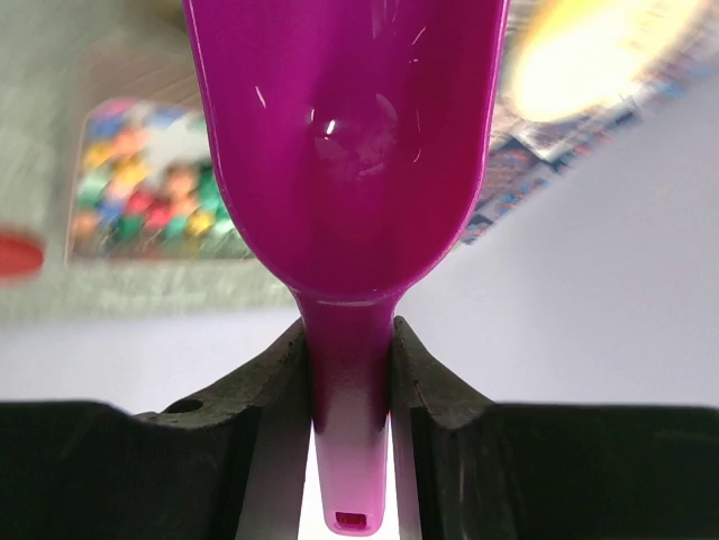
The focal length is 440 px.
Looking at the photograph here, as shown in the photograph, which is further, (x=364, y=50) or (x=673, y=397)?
(x=673, y=397)

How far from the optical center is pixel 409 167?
10.0 cm

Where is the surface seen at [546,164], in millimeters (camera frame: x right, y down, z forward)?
(246, -142, 608)

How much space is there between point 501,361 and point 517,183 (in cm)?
28.3

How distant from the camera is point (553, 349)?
651 mm

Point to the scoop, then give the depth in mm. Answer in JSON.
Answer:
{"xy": [349, 169], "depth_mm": 100}

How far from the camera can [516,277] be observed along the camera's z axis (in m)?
0.698

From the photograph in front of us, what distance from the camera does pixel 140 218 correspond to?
380 mm

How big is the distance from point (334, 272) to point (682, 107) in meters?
0.627

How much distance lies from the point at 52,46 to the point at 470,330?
659 millimetres

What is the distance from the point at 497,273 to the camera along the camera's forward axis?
0.724 metres

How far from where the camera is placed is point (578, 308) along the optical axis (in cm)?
62.7

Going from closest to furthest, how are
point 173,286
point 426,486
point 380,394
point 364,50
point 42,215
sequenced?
1. point 426,486
2. point 364,50
3. point 380,394
4. point 42,215
5. point 173,286

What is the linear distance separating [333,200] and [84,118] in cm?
23.8

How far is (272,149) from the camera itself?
100 millimetres

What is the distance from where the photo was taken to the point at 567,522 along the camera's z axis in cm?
2.9

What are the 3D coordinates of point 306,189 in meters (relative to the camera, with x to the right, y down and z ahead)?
(-0.014, -0.018, 0.102)

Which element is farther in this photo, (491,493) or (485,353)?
(485,353)
